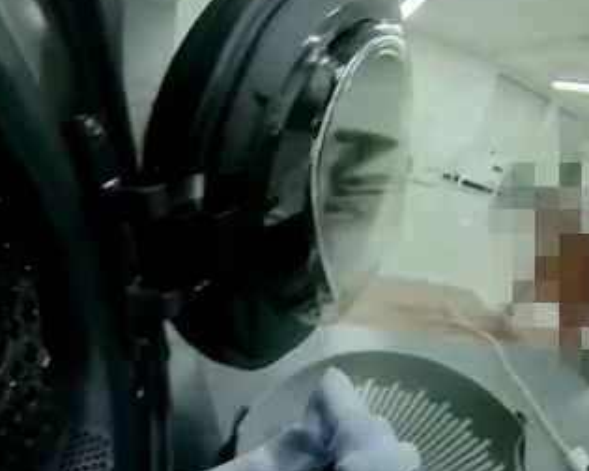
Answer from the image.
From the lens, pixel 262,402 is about 248 mm away.
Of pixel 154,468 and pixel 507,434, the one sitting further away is pixel 507,434.
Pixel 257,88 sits 162 mm from the camera.
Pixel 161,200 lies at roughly 154 mm from the camera.
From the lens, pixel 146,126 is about 155 mm away.
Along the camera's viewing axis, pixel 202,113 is 151 mm out.
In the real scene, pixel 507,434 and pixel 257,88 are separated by 427 mm, point to point.
